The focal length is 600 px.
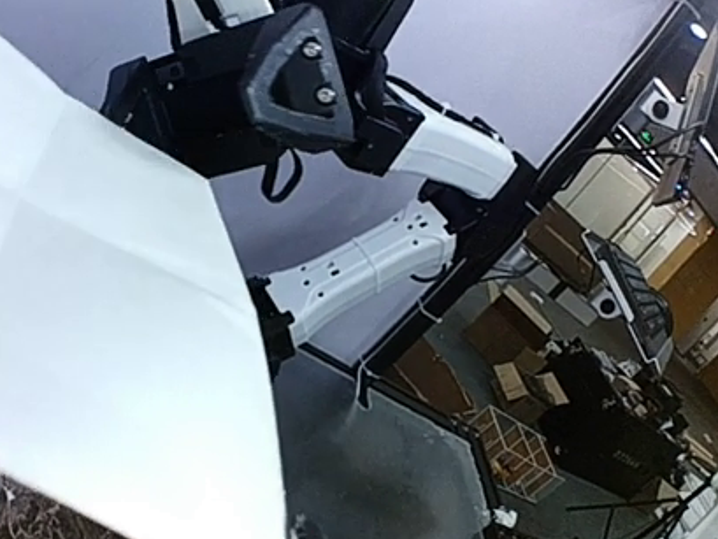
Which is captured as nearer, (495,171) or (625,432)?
(495,171)

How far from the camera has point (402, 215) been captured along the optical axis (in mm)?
627

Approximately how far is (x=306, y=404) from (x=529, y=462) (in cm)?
227.7

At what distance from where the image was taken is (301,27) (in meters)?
0.227

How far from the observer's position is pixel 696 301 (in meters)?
4.996

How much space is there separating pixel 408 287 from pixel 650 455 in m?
3.388

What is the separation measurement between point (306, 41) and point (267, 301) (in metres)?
0.358

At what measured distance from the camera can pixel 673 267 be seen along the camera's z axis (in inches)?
204.19

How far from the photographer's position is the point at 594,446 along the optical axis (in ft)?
11.005

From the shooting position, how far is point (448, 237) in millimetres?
607

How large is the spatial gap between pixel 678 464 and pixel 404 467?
3741 millimetres

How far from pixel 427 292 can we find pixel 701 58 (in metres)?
0.487

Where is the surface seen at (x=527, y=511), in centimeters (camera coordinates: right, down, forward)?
(83.0, 115.9, 268.2)

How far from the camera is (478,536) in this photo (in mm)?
795

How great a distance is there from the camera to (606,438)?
131.10 inches

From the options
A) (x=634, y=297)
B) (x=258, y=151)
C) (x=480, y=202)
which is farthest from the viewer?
(x=634, y=297)

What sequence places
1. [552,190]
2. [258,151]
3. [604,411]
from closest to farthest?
[258,151], [552,190], [604,411]

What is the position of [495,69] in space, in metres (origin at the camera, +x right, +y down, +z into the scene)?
(0.170, -0.237, 0.691)

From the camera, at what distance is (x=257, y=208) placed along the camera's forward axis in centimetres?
74.7

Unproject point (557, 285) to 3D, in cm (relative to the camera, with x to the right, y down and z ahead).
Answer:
(29.0, 2.6, 85.2)

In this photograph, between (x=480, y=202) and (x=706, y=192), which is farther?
(x=706, y=192)

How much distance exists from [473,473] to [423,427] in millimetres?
113

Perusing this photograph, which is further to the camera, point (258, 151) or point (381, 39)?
point (381, 39)
